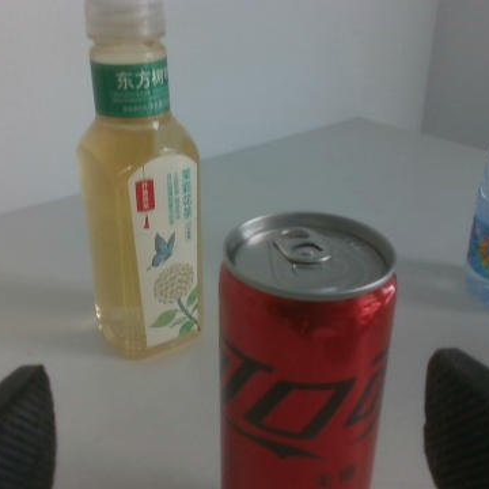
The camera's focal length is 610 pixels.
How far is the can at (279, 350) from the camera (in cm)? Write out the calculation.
Real span ≈ 5.2 cm
Edge pixels: (219, 350), (389, 350)
Apparent span = 389 - 219 = 170 px
Distance = focal length × real span / apparent span = 610 × 5.2 / 170 = 18.7 cm
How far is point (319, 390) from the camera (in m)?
0.176
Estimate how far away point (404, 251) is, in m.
0.504
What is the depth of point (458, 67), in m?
0.889
